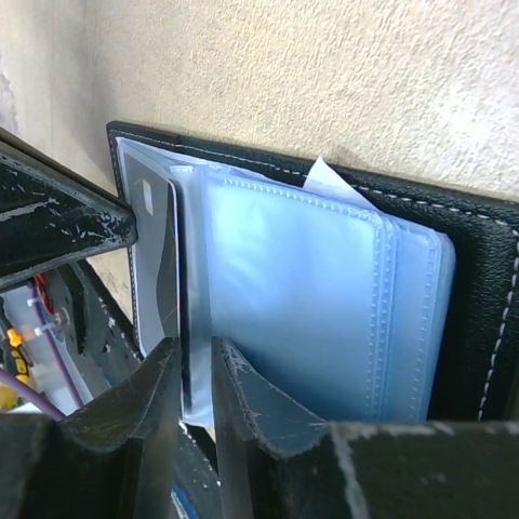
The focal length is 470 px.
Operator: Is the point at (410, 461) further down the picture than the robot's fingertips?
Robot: Yes.
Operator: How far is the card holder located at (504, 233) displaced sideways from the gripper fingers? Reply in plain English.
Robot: With respect to the gripper tips, the lateral displacement of the card holder located at (504, 233) is 1.9 inches to the right.
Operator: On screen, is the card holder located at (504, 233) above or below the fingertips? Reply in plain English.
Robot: In the picture, the card holder located at (504, 233) is above the fingertips.
